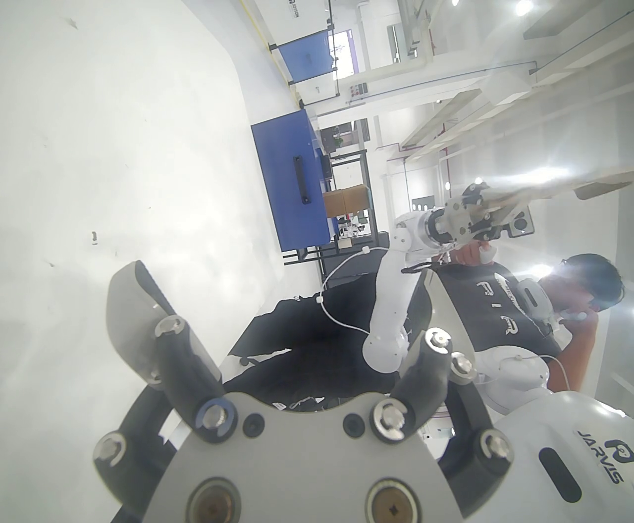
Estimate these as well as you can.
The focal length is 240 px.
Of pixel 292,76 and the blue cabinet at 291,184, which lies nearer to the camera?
Should be the blue cabinet at 291,184.

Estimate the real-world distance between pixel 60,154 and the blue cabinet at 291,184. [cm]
My estimate is 56.7 centimeters.

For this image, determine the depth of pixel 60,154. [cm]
17.7 centimeters, roughly.

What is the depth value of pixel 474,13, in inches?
167.1 inches or so.

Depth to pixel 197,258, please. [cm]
The camera is 33.1 centimeters from pixel 197,258.

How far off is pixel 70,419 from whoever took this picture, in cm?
Somewhere near 15.2 centimeters.

